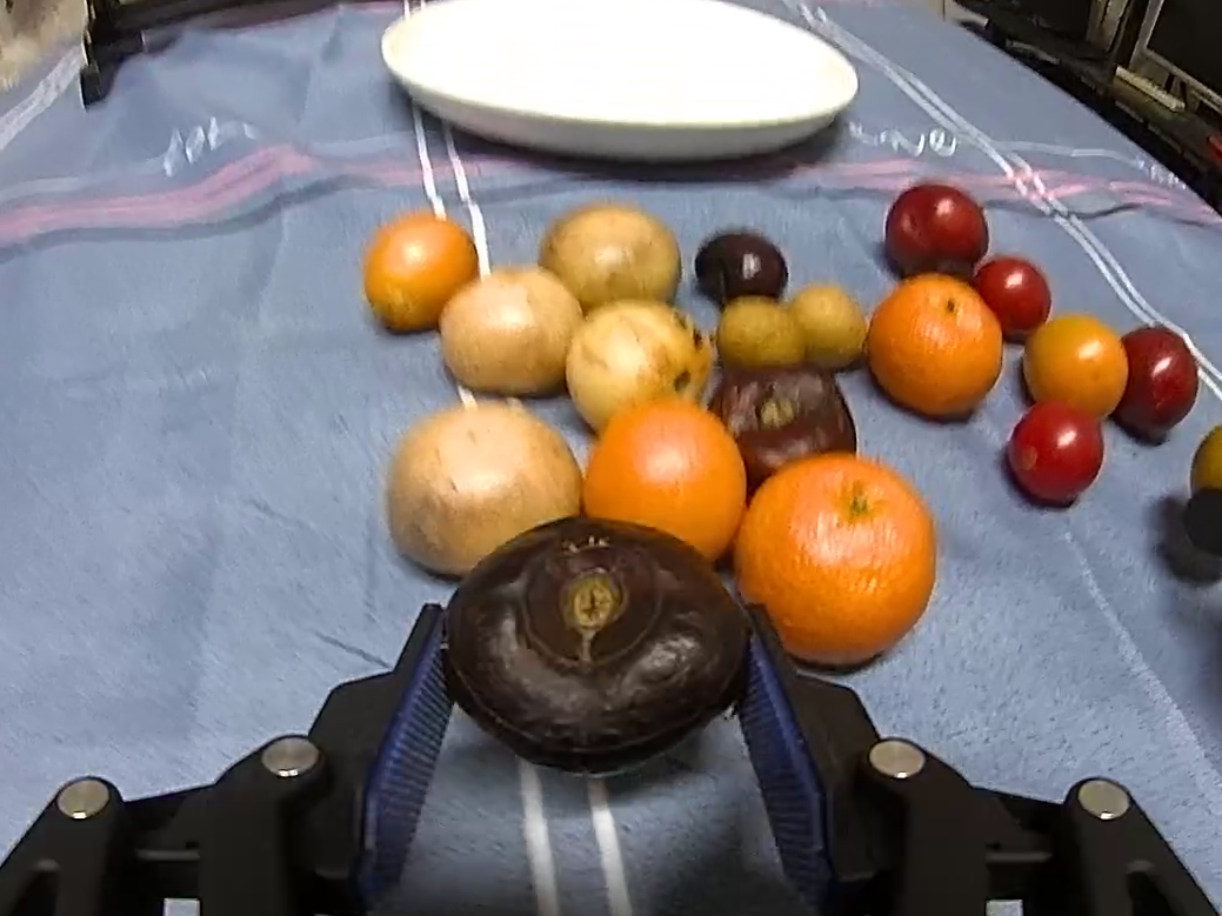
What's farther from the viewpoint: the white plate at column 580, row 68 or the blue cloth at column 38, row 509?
the white plate
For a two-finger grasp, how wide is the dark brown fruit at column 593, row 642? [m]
0.044 meters
